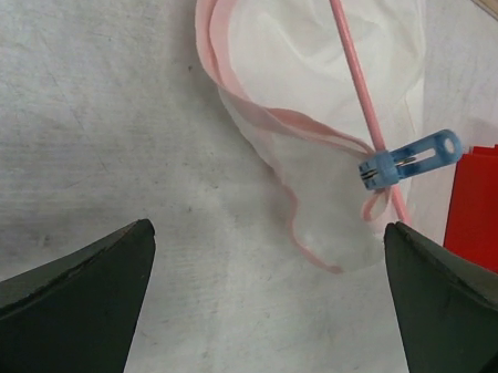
Q1. How far should the jaws open to grab the blue clip at pixel (387, 168)?
A1. 0.4 inches.

Q2. I'd like the real length of the blue clip at pixel (387, 168), please.
A) 1.5 inches
B) 3.2 inches
C) 6.7 inches
D) 14.0 inches
A2. A

